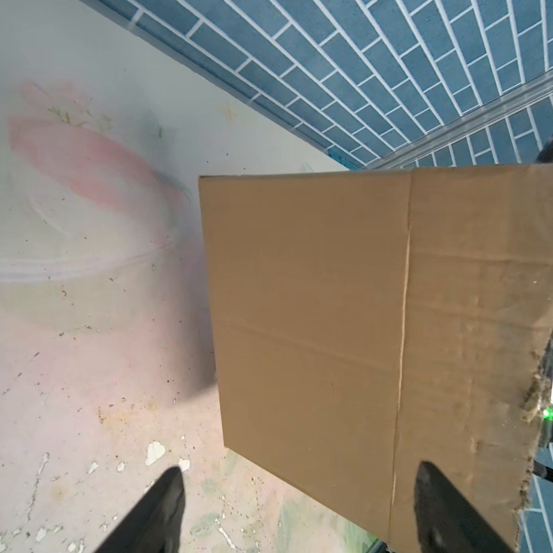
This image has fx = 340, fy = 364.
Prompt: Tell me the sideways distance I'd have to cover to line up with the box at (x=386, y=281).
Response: 0.050 metres right

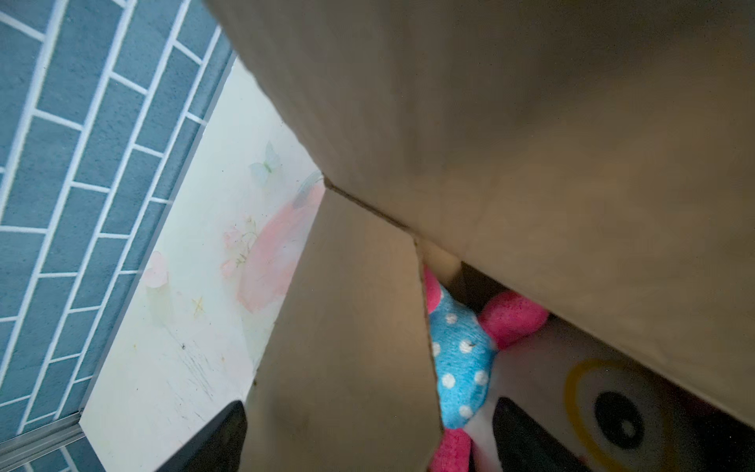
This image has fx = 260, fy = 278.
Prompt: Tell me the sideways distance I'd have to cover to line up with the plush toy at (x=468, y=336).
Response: 0.062 metres right

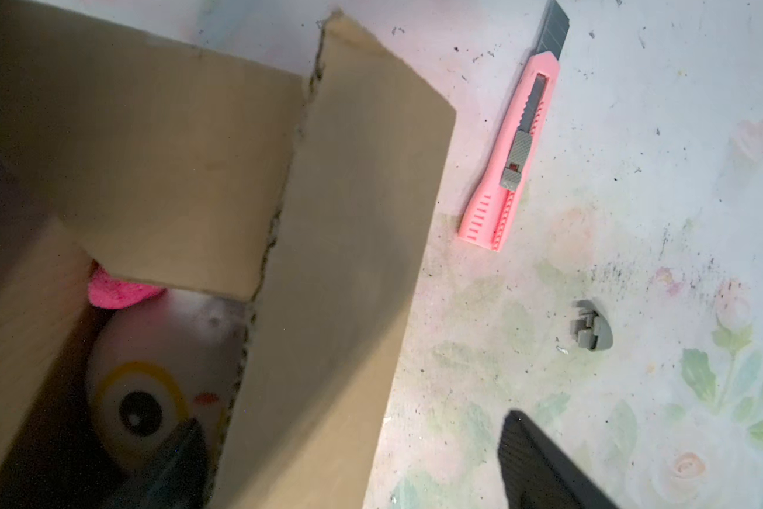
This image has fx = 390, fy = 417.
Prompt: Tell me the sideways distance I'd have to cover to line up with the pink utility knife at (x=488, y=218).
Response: 0.106 metres right

